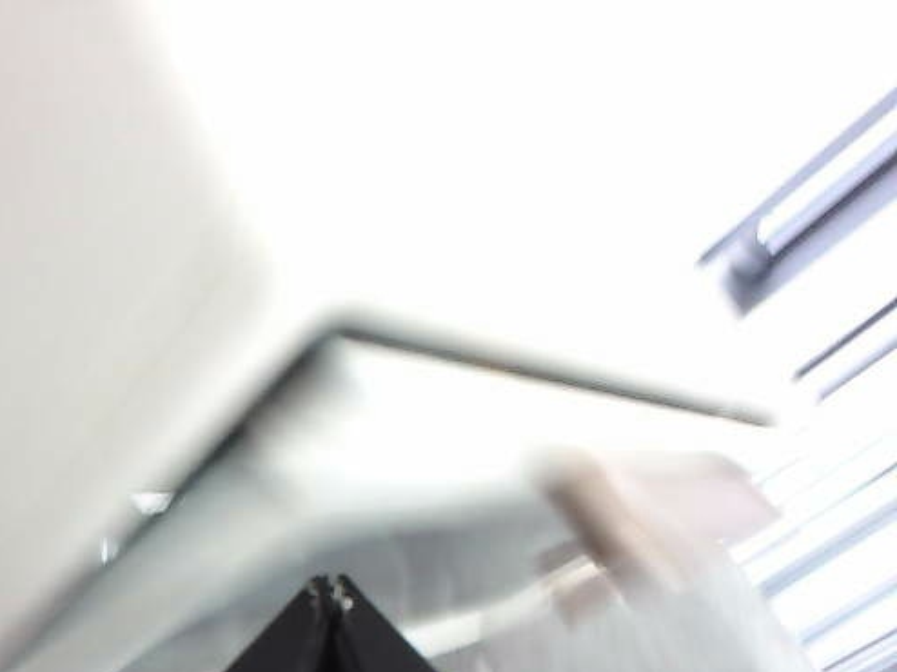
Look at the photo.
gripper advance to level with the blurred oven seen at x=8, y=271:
33 millimetres.
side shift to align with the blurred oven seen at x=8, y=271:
54 millimetres to the left.
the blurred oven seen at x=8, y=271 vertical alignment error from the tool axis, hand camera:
49 millimetres up.
